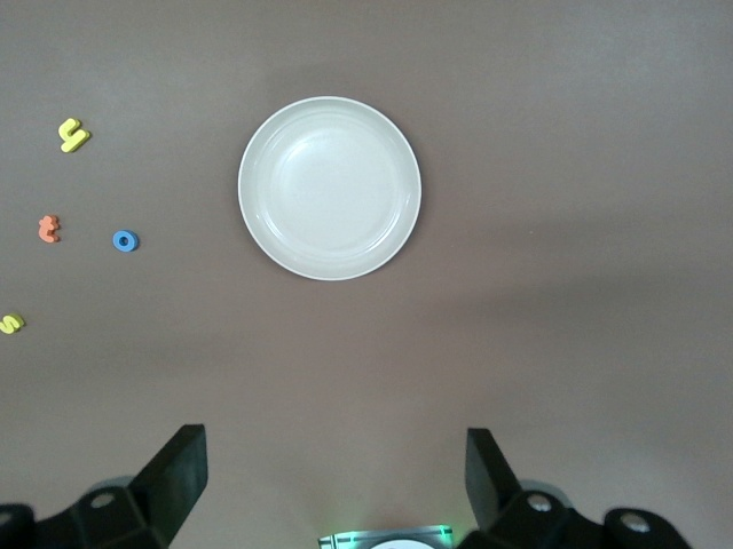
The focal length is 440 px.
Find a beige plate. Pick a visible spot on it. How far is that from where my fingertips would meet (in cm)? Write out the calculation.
Where the fingertips would meet: pixel (340, 437), depth ~ 16.4 cm
Beige plate: pixel (331, 189), depth ~ 49.8 cm
Ahead = object depth - fingertip depth = 49.8 - 16.4 = 33.4 cm
Right of the fingertips ~ -3.2 cm
Down from the fingertips ~ -15.8 cm
Distance = sqrt(ahead**2 + right**2 + down**2) = sqrt(33.4**2 + (-3.2)**2 + (-15.8)**2) = 37.1 cm
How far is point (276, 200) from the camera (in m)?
0.500
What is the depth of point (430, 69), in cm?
46.9
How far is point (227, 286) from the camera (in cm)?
53.5
